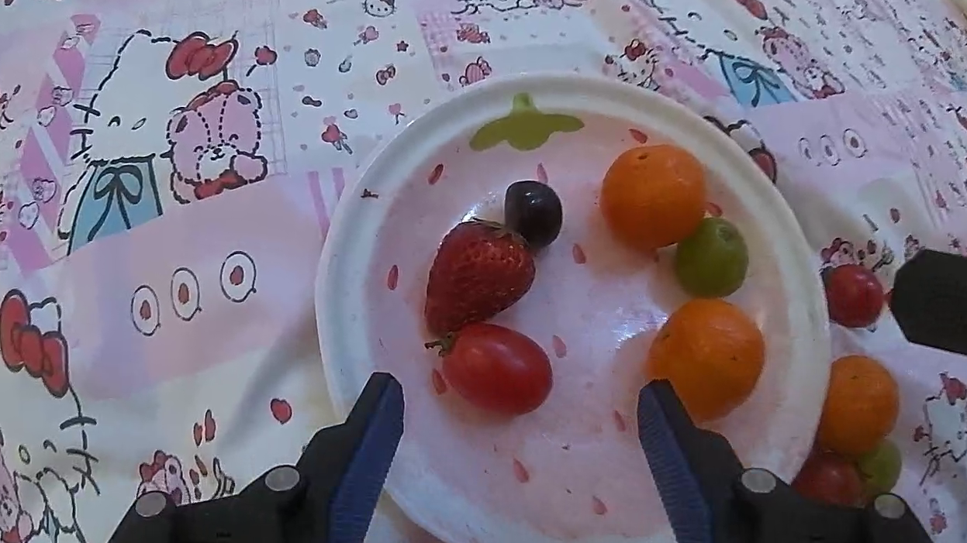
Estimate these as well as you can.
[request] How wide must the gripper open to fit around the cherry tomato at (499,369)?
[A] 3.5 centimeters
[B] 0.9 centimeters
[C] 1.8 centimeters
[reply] A
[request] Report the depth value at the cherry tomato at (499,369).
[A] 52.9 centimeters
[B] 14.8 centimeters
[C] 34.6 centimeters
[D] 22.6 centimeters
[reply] B
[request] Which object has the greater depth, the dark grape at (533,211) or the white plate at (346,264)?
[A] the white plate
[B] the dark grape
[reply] B
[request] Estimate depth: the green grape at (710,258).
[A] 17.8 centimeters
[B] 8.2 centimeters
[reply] A
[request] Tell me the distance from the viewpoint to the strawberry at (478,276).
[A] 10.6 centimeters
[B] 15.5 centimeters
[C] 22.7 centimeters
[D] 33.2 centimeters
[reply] B
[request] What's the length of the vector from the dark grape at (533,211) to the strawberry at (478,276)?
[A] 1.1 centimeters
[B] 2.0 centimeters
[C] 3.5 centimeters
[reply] C
